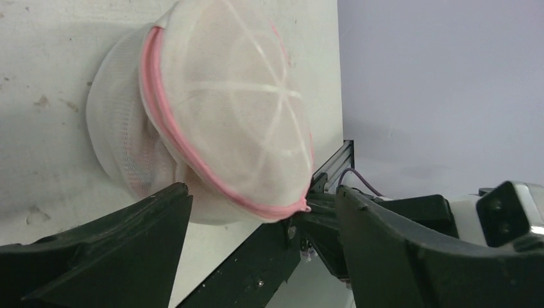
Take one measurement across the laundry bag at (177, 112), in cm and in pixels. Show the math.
True size ≈ 15.7 cm
Edges: (86, 116), (303, 108)
Apparent size = √((303 − 86)² + (116 − 108)²) = 217 px
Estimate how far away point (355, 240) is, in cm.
11.3
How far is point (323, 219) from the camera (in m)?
0.21
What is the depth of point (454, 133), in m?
0.63
